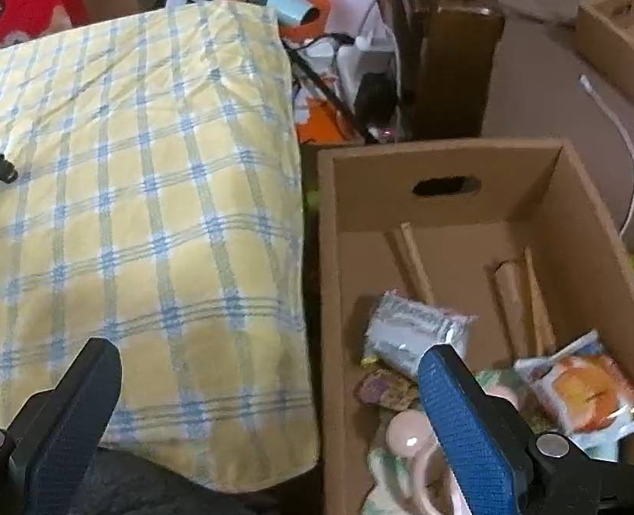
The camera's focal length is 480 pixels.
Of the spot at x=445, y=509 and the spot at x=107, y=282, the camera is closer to the spot at x=107, y=282.
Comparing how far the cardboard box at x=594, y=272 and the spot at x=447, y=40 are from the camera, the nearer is the cardboard box at x=594, y=272.
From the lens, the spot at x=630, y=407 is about 26.6cm away.
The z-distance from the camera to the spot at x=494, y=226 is 47.8cm.
